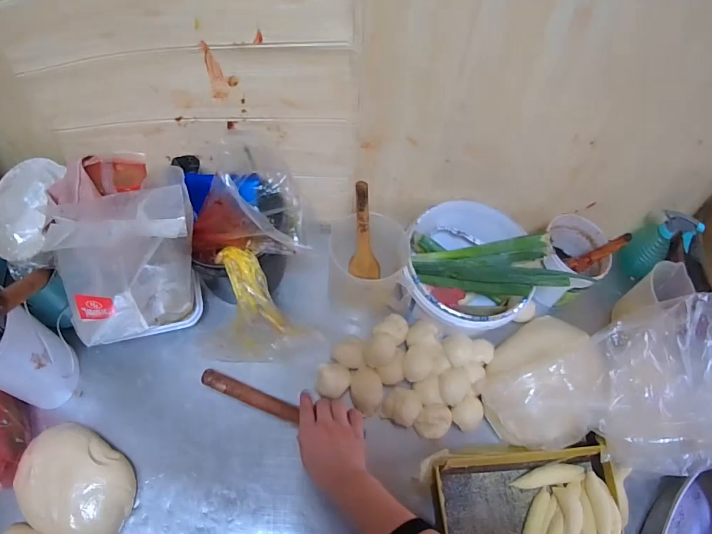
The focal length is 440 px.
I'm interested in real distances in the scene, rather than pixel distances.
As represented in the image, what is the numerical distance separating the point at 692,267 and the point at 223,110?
85.8 centimetres

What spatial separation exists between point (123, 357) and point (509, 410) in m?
0.58

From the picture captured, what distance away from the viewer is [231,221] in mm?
522

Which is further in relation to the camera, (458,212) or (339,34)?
(458,212)

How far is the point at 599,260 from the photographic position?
2.166ft

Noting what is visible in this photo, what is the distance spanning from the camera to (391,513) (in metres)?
0.43

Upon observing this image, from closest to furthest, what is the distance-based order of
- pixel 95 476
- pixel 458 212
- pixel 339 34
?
pixel 339 34 < pixel 95 476 < pixel 458 212

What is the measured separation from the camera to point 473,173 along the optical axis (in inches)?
24.64

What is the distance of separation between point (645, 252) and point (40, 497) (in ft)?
3.58

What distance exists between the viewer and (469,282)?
0.63 metres

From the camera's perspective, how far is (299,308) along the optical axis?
710mm

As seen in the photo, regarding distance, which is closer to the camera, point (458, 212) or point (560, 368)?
point (560, 368)

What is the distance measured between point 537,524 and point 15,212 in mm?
861

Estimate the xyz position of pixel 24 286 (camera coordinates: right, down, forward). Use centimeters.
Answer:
(-41.0, 3.3, 42.6)

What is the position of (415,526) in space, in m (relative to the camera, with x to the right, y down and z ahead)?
(0.070, 0.284, 0.410)

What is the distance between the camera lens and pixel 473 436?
60.5 cm

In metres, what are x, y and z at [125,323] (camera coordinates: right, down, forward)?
(-0.288, 0.076, 0.488)

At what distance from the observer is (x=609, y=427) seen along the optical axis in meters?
0.52

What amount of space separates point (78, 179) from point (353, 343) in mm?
446

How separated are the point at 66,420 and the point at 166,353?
0.21 metres

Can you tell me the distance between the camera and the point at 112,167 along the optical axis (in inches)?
18.72

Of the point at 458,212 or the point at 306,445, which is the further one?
the point at 458,212

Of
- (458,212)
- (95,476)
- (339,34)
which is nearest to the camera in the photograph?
(339,34)
